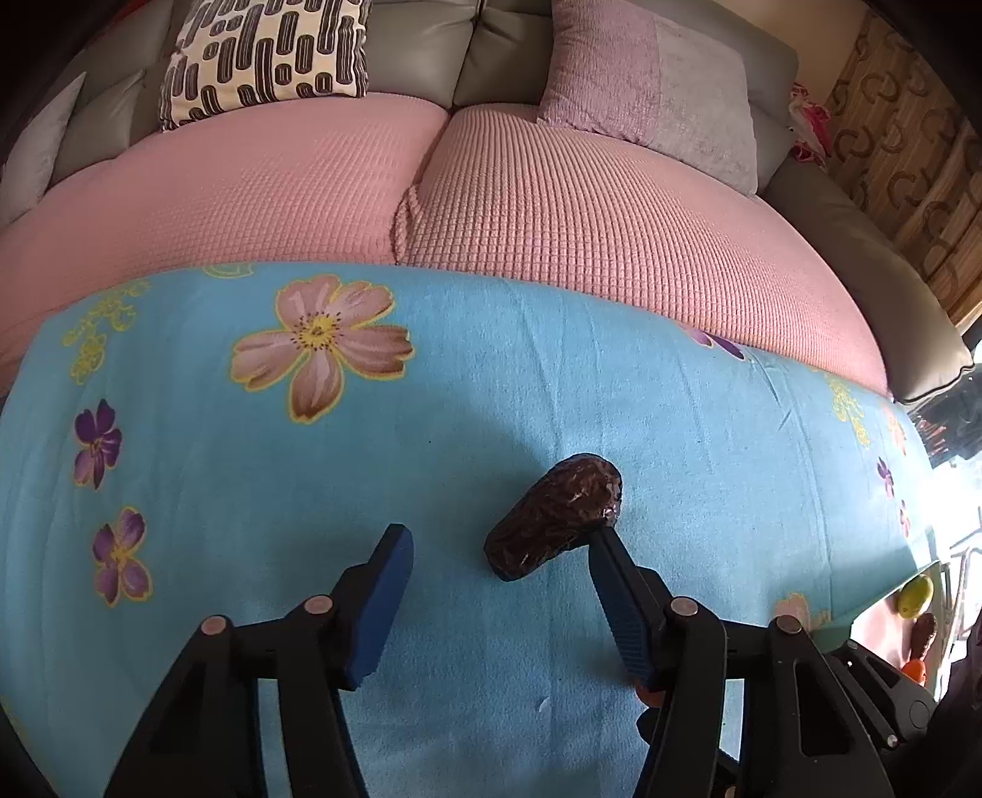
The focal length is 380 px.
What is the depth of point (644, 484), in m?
0.163
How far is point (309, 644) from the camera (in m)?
0.061
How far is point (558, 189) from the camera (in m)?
0.285
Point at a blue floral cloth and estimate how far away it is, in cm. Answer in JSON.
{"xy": [213, 439], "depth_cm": 12.6}
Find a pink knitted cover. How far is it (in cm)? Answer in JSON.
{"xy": [516, 197], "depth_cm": 26.8}
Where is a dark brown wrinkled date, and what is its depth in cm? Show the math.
Location: (577, 497)
Edges: (487, 559), (618, 472)
Span in the image = sqrt((618 - 487)^2 + (559 - 472)^2) = 157 px
Actual span ≈ 5.4 cm
Depth = focal length * actual span / span in the image = 380 * 5.4 / 157 = 13.1 cm
